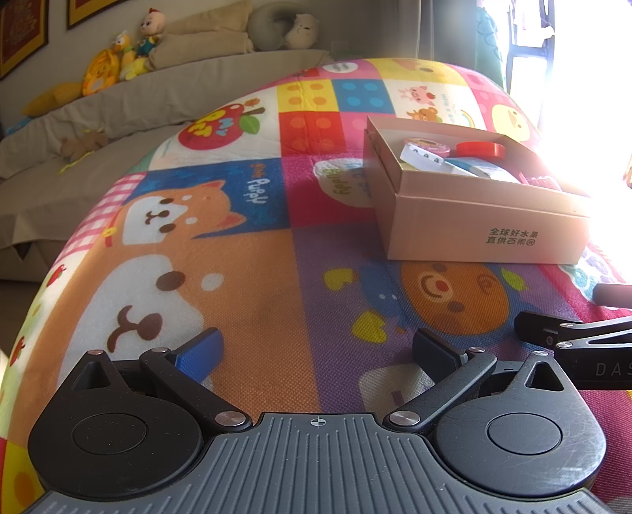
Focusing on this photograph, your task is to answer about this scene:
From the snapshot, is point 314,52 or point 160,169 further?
point 314,52

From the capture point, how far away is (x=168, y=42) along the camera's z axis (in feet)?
2.987

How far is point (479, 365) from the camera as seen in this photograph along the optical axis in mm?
82

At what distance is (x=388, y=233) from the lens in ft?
0.679

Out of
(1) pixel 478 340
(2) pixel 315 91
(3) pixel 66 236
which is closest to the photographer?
(1) pixel 478 340

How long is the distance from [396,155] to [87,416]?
1.192 ft

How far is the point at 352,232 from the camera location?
243mm

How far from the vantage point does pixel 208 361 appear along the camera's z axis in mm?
123

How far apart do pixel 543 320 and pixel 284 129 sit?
0.413 meters

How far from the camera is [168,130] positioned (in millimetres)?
970

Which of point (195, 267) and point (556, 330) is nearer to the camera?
point (556, 330)

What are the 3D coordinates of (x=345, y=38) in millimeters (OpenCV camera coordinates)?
(131, -1017, 1065)

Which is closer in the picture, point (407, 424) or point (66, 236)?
point (407, 424)

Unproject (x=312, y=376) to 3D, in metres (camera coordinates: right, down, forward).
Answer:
(-0.002, 0.058, 0.140)

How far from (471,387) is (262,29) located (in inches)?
53.49

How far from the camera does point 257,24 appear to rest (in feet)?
3.059

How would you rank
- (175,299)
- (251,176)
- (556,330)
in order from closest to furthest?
(556,330) → (175,299) → (251,176)

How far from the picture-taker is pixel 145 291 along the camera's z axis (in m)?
0.185

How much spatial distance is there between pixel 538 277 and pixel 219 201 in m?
0.312

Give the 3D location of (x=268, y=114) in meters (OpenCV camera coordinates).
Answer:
(-0.077, -0.233, 0.425)

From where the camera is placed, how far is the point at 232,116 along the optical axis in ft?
1.388

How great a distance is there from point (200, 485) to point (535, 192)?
0.781 ft

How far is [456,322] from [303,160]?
0.302 metres
